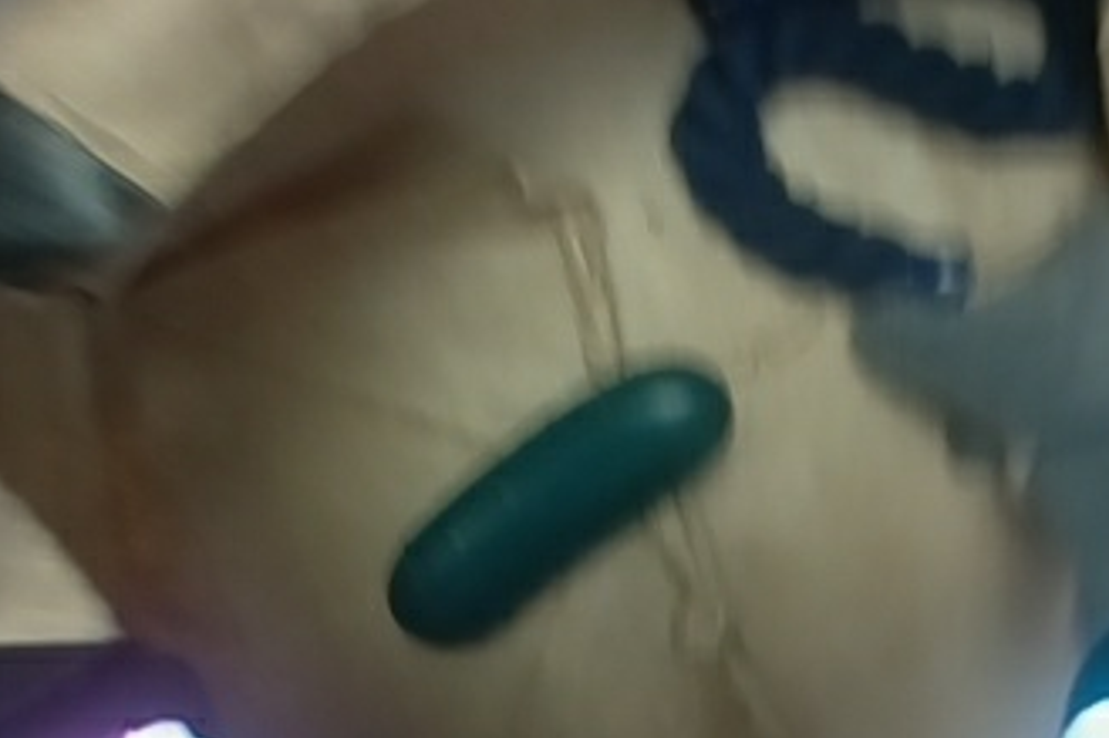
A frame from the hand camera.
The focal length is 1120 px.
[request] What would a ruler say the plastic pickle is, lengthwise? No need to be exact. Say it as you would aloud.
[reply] seven centimetres
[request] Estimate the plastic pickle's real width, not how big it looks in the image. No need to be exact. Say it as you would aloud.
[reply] two centimetres
